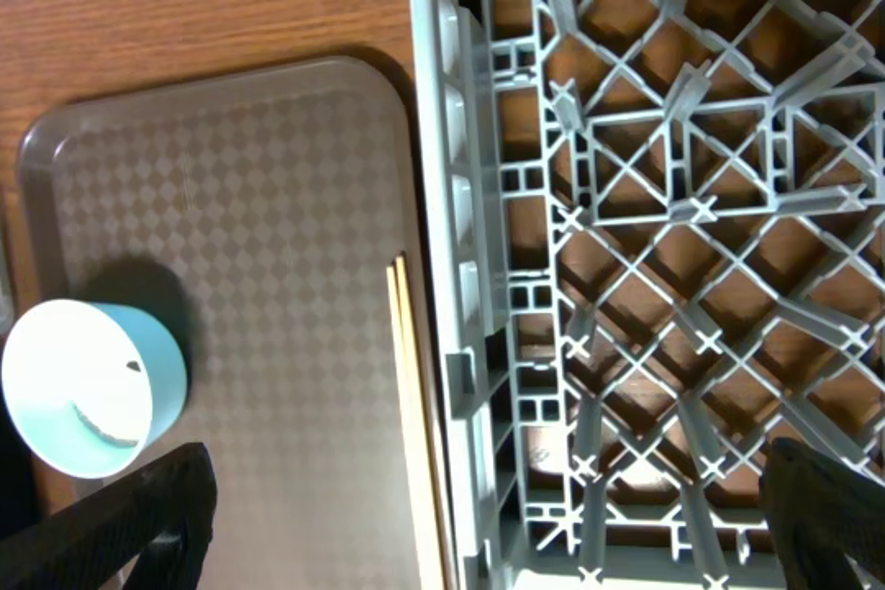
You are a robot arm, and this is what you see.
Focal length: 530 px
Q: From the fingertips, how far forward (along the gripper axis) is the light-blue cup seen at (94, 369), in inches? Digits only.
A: 9.9
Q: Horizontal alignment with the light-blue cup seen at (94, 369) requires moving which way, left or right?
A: left
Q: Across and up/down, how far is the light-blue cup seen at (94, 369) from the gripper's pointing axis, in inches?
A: left: 11.5, then down: 5.5
